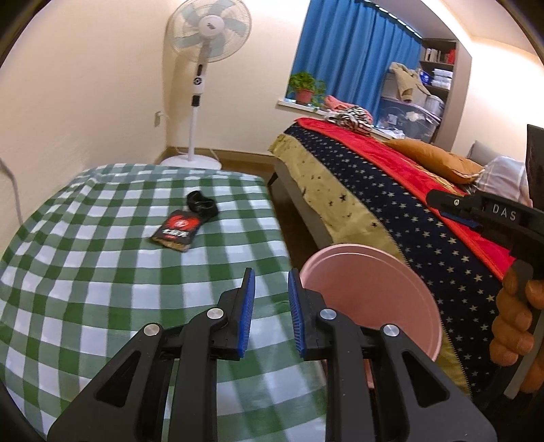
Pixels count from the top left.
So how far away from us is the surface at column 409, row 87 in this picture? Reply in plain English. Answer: 1.528 m.
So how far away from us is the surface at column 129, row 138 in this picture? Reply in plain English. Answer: 0.668 m.
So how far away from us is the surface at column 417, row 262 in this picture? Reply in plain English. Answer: 0.307 m.
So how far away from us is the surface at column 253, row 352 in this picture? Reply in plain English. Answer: 0.166 m.
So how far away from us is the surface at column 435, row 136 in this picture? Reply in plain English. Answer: 1.746 m.
